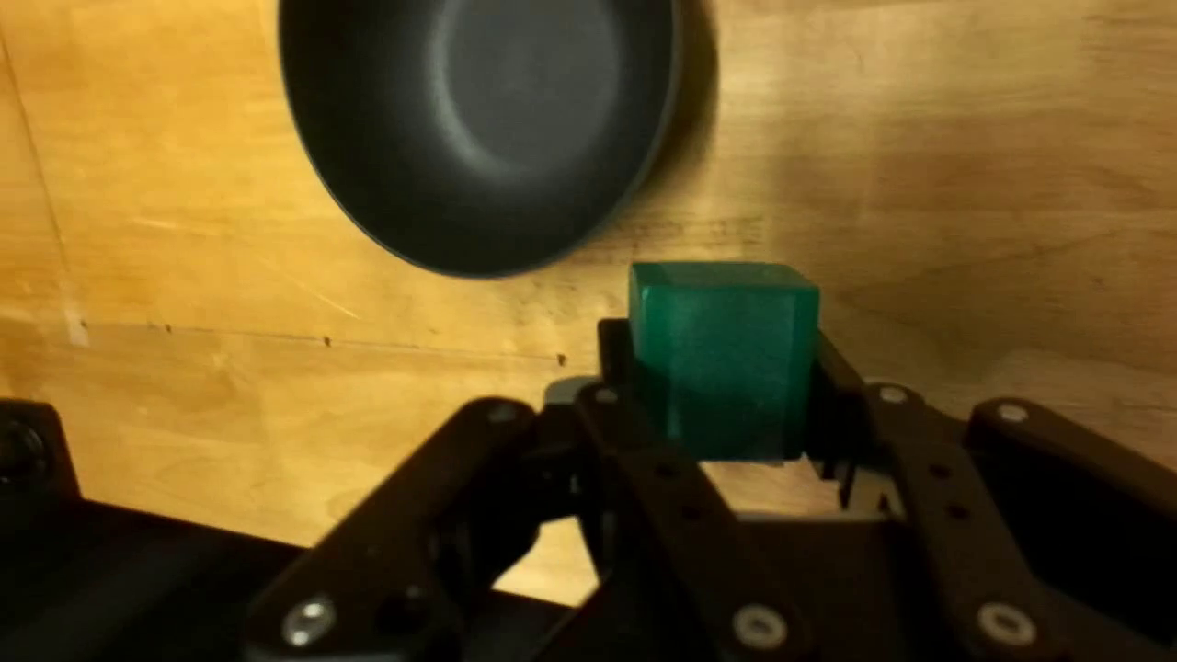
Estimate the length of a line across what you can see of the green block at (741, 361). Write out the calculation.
Real size ≈ 3.8 cm
Edge pixels: (632, 360), (813, 363)
Size in pixels = √((813 − 632)² + (363 − 360)²) = 181 px
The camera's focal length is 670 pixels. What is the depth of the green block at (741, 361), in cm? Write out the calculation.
Depth = focal length × real size ÷ size in pixels = 670 × 3.8 ÷ 181 = 14.1 cm
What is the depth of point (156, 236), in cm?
44.4
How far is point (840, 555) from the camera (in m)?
0.089
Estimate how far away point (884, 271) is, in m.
0.283
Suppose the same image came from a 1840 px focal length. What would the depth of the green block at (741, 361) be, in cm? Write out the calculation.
Depth = focal length × real size ÷ size in pixels = 1840 × 3.8 ÷ 181 = 38.6 cm
